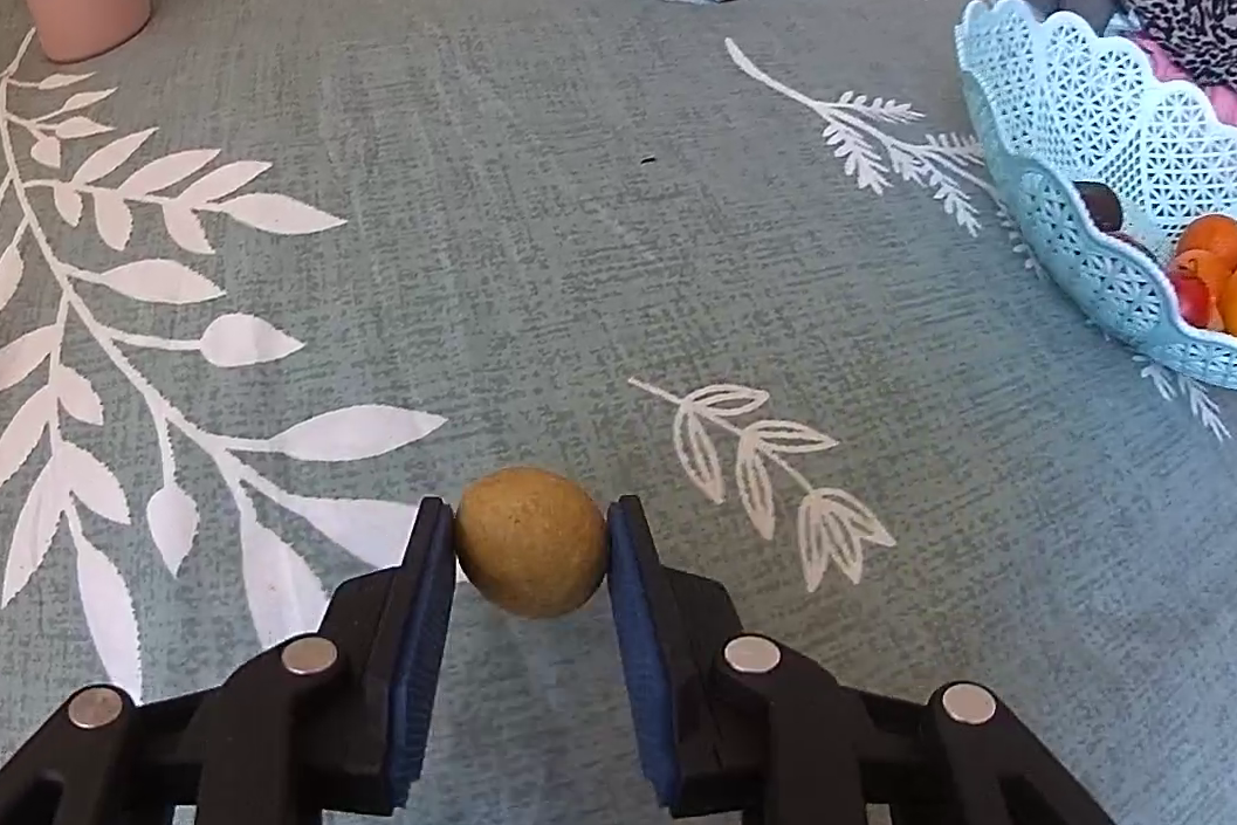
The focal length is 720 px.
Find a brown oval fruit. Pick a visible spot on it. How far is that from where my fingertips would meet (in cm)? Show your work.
Where the fingertips would meet: at (528, 522), depth ~ 13.1 cm
Brown oval fruit: at (527, 531), depth ~ 11.5 cm
Forward = object depth - fingertip depth = 11.5 - 13.1 = -1.6 cm
Right of the fingertips ~ 0.0 cm
Down from the fingertips ~ -0.3 cm
Straight-line distance = sqrt(forward**2 + right**2 + down**2) = sqrt((-1.6)**2 + 0.0**2 + (-0.3)**2) = 1.6 cm
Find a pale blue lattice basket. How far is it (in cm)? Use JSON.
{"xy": [1066, 103], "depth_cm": 26.5}
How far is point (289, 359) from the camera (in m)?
0.182
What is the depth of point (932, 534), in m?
0.154
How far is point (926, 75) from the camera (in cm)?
30.5
